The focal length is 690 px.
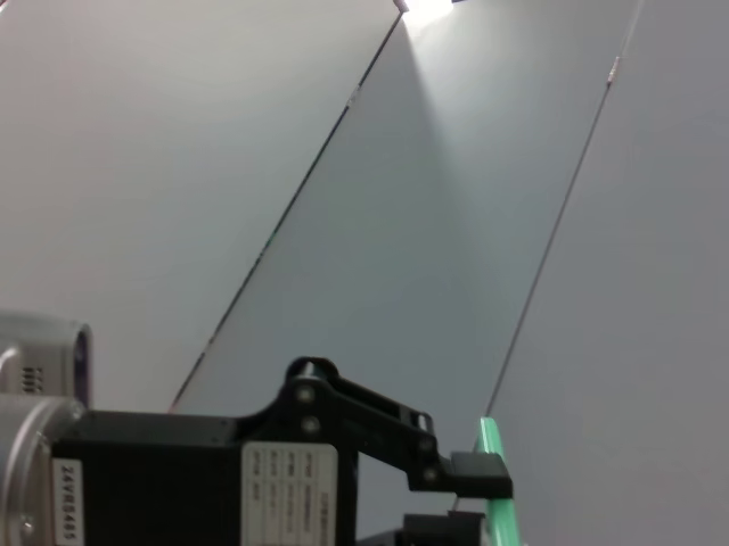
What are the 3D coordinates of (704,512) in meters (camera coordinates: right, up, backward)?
(0.235, -0.169, -0.493)

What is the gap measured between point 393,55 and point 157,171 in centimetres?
45.1

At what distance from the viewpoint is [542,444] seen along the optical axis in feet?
1.912

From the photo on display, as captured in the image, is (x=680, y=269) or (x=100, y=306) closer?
(x=680, y=269)

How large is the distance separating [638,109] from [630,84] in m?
0.047

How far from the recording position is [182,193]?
2.833 feet

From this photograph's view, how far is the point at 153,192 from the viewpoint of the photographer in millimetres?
835

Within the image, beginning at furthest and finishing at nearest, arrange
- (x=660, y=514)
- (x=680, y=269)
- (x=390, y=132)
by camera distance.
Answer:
(x=390, y=132) → (x=680, y=269) → (x=660, y=514)

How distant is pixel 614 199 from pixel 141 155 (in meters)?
0.537

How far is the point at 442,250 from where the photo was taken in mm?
780

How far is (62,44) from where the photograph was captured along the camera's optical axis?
2.488 feet

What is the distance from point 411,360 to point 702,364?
0.269 meters

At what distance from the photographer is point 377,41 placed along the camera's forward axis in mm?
1124

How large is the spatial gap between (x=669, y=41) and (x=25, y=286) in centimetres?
76.4

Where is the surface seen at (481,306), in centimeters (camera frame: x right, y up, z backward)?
(11.1, -3.3, -70.3)

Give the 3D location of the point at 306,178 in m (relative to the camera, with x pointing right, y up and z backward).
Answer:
(-0.096, 0.142, -1.009)

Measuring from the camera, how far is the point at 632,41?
2.741ft

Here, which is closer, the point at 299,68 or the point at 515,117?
the point at 515,117

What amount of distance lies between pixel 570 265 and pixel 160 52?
546mm

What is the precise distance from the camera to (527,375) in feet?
2.062

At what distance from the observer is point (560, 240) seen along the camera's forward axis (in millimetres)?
704

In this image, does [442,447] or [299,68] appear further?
[299,68]

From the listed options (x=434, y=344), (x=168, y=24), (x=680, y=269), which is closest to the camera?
(x=680, y=269)
